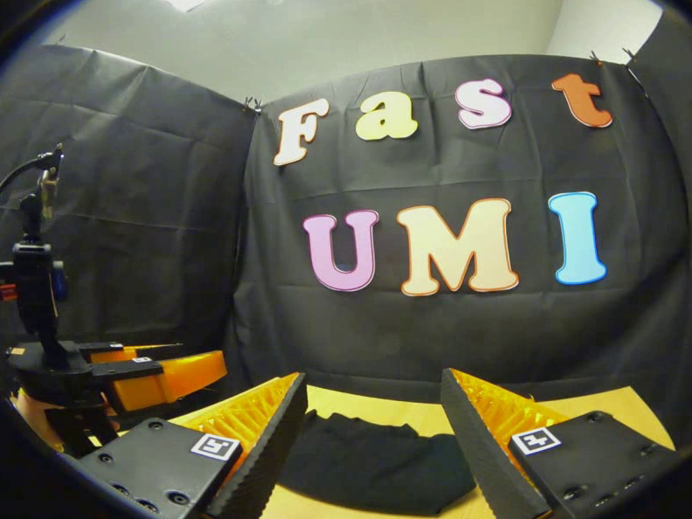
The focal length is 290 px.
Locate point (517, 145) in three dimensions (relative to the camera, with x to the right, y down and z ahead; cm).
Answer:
(52.8, -41.4, 72.1)

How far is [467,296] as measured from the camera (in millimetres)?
768

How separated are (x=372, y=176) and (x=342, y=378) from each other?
0.797 metres

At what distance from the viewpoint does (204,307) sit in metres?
1.044

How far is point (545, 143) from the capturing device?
0.673m

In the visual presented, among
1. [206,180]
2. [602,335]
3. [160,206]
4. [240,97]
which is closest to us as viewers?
[602,335]

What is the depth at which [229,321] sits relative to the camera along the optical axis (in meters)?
1.139

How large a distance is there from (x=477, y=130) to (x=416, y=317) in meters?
0.715

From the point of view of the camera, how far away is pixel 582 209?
61.2cm

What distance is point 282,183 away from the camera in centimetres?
109.6

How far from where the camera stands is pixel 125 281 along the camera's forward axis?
71.3 cm

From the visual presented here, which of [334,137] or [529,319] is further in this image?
[334,137]

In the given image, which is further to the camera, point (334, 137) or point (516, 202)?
point (334, 137)

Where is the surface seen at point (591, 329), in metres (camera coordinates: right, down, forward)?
(0.706, 0.226, 0.584)

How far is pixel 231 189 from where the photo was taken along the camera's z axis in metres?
1.097

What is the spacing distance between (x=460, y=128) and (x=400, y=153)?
229 mm

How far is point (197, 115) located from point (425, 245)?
0.974 metres

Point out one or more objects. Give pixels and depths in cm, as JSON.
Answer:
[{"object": "garment", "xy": [372, 473], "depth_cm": 36.5}]
